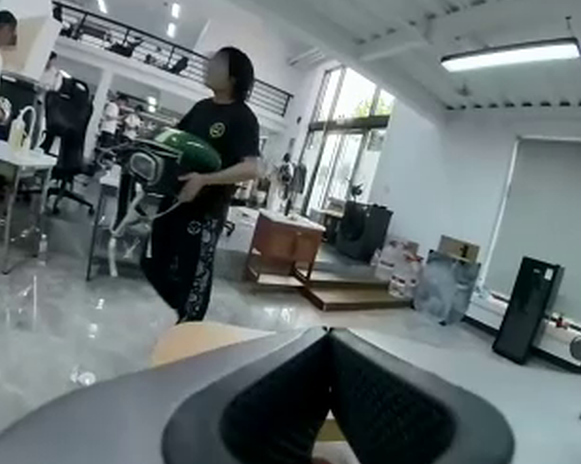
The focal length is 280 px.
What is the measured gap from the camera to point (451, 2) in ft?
5.398

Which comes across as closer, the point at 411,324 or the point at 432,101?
the point at 411,324

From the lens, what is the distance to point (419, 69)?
2.957 m

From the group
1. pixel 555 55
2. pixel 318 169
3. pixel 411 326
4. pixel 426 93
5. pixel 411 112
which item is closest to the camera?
pixel 555 55

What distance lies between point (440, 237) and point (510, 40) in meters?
2.788

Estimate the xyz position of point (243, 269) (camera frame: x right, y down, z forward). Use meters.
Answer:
(-0.500, 0.403, 3.053)

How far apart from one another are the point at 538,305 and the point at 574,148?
208.0 centimetres

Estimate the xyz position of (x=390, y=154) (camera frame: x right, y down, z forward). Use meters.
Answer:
(1.808, -1.391, 4.816)

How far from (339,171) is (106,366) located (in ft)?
17.039

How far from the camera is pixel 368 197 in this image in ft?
16.984

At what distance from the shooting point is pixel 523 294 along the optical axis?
92.84 inches

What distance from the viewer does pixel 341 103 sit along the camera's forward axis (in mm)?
5616

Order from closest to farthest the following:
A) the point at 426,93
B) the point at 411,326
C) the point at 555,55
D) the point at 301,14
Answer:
the point at 555,55 → the point at 301,14 → the point at 411,326 → the point at 426,93

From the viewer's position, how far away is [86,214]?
2479 millimetres

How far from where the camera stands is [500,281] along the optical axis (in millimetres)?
3163

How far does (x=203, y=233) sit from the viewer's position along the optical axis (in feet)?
4.578

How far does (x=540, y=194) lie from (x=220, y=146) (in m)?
3.792

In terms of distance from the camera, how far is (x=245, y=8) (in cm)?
230.5

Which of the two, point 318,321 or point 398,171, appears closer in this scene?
point 318,321

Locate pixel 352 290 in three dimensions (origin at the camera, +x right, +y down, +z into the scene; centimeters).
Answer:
(71.9, 70.0, 330.2)

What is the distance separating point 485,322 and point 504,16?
3.361 metres

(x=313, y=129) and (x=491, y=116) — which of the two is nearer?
(x=491, y=116)

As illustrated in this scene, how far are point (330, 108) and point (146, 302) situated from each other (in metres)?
5.200
